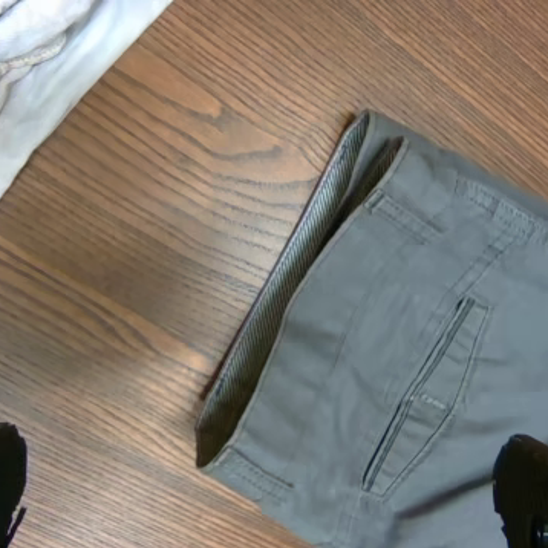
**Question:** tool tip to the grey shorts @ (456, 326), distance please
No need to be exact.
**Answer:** 25cm

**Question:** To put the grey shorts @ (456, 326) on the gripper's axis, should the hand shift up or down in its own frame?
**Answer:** down

